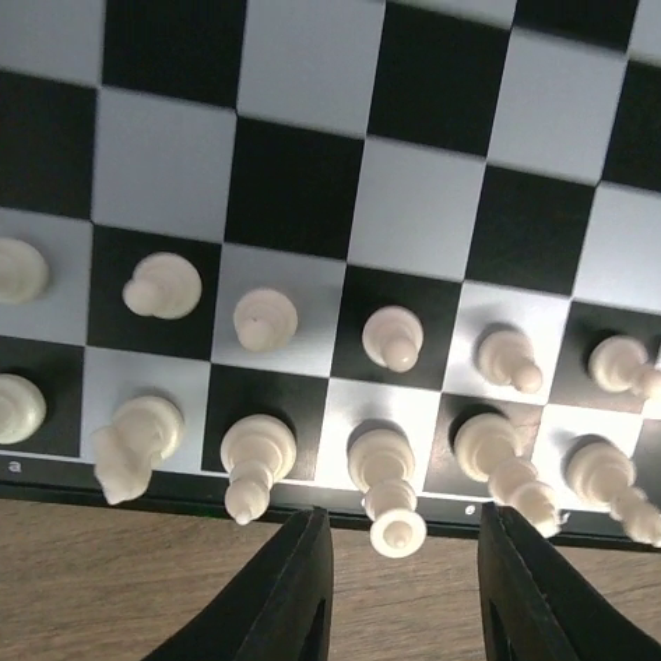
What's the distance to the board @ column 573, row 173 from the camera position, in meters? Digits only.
0.144
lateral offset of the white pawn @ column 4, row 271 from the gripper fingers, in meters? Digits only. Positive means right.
-0.092
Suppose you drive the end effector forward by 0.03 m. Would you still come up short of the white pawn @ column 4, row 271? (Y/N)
Y
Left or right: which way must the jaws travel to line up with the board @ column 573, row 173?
right
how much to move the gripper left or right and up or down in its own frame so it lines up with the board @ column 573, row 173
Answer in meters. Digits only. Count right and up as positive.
[0.044, 0.051]
